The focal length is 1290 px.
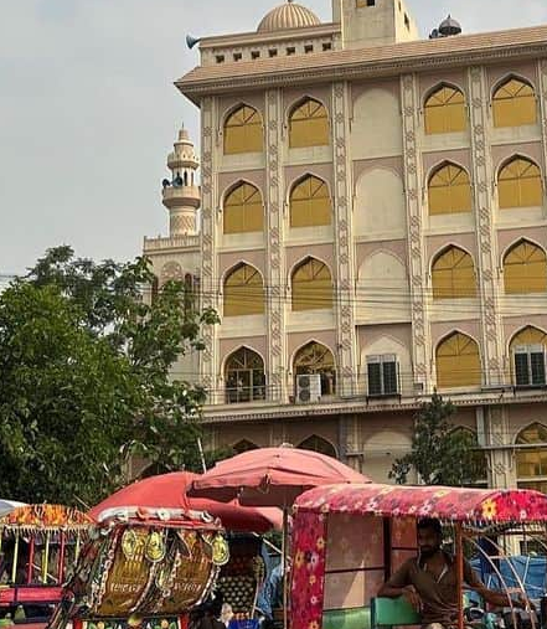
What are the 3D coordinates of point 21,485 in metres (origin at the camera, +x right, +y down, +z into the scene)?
(-4.19, 2.86, 22.20)

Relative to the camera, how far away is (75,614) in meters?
8.42

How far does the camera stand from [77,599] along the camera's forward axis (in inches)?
332

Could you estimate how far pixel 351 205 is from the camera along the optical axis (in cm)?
4366

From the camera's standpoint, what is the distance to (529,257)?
41.8m

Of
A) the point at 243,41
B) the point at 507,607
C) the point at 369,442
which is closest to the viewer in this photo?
the point at 507,607

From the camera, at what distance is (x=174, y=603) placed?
8.96 m

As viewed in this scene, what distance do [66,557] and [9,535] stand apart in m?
1.66

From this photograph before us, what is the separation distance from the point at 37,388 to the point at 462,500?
15374 millimetres

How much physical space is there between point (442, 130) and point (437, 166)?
1.27 m

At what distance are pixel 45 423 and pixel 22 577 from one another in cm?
1062

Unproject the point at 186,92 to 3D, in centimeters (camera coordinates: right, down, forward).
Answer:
(-305, -787, 4575)

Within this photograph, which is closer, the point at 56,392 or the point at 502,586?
the point at 502,586

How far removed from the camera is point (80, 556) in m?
8.69

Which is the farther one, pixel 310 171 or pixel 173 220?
pixel 173 220

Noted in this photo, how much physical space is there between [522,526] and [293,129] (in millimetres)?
36964

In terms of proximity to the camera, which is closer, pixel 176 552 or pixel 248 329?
pixel 176 552

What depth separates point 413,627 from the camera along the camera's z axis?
8780mm

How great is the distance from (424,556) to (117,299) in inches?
1348

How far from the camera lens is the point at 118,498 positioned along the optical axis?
1762 cm

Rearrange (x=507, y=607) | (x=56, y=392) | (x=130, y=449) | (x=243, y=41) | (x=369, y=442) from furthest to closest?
(x=243, y=41) → (x=369, y=442) → (x=130, y=449) → (x=56, y=392) → (x=507, y=607)

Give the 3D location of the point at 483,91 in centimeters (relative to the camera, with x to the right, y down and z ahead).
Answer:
(709, -756, 4292)

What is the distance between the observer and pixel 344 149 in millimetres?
43979
